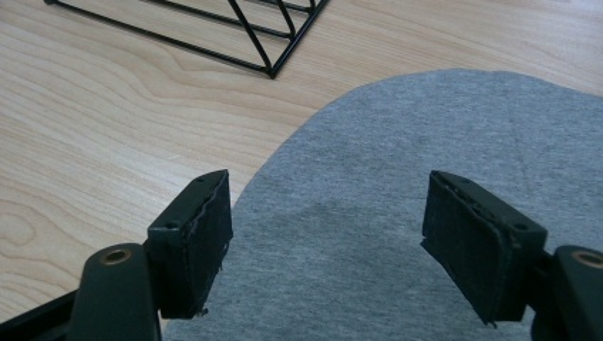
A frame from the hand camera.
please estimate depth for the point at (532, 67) 185 mm
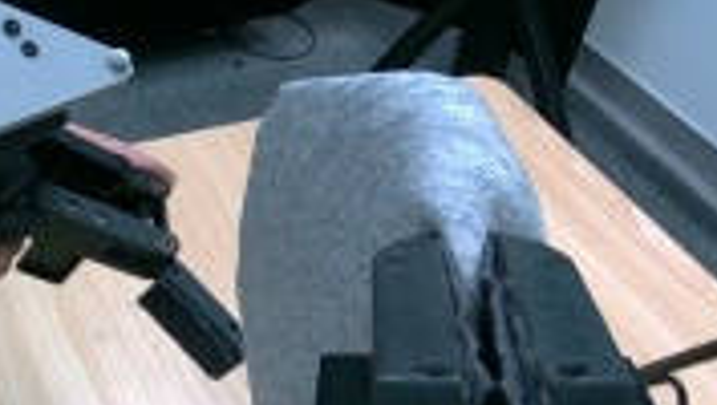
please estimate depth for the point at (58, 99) 245 mm
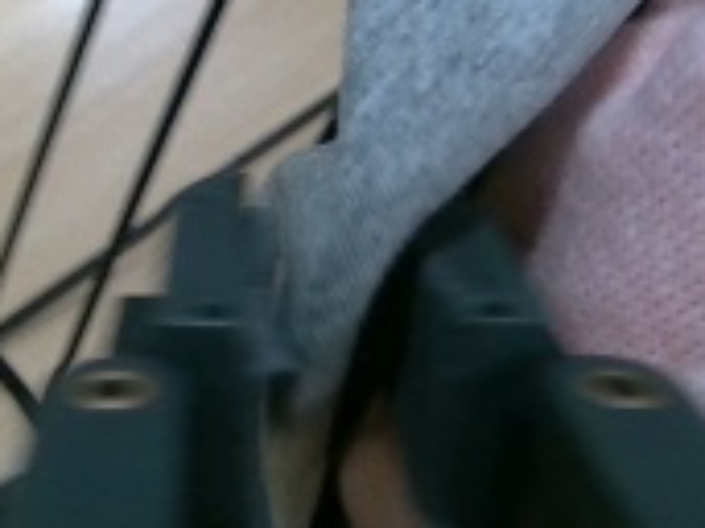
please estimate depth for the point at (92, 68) 288 mm
